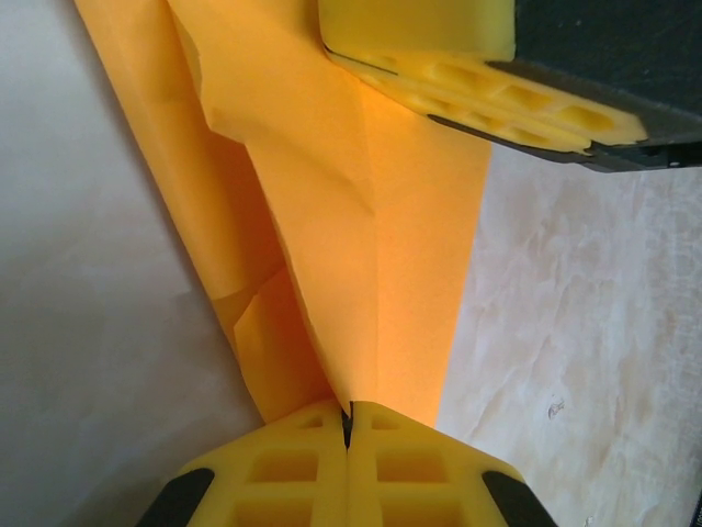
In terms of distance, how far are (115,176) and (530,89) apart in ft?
0.219

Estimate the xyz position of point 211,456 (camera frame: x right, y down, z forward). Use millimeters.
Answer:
(-21, 30, 68)

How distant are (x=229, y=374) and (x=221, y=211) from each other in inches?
1.19

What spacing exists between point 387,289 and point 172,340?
0.168ft

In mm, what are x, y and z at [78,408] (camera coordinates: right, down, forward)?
(-40, 21, 64)

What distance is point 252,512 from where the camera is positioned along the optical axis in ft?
0.196

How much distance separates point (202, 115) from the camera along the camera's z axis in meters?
0.073

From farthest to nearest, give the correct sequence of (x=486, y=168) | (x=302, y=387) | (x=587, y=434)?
(x=587, y=434), (x=486, y=168), (x=302, y=387)

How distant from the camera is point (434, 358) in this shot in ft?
0.389

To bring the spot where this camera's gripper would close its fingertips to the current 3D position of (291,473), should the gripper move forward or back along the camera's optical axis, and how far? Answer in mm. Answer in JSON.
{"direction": "back", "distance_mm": 21}

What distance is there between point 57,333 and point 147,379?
15 millimetres

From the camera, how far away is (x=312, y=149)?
0.086 m

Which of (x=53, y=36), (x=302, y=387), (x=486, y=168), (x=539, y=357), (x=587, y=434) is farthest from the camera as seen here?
(x=587, y=434)

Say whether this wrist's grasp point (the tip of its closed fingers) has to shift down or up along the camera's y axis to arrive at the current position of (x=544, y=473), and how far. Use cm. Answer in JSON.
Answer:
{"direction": "down", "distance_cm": 4.6}

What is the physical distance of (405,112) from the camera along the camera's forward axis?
108 millimetres

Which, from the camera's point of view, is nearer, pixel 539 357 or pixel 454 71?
pixel 454 71

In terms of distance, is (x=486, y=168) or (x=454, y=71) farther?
(x=486, y=168)

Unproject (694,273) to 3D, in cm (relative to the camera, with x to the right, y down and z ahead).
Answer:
(26.3, 0.5, 32.0)

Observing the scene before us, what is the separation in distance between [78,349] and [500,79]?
77 millimetres

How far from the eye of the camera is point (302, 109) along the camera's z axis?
0.275 ft

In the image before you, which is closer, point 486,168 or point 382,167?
point 382,167

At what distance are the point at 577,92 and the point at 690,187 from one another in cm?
32.6

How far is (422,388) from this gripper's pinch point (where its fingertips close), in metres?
0.030

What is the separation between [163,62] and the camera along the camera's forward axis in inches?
2.69

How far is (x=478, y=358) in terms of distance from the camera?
0.439 feet

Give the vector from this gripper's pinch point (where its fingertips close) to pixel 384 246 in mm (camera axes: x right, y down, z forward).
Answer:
(9, -39, 11)

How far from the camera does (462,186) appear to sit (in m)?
0.124
